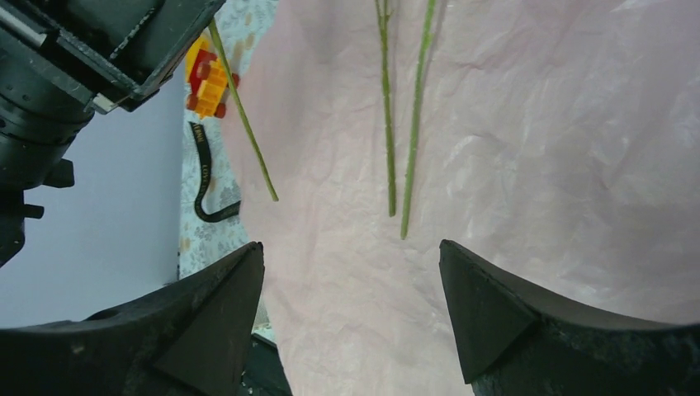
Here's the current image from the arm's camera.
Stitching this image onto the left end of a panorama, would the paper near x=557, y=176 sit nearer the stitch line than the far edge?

yes

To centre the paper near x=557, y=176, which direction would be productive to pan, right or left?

right

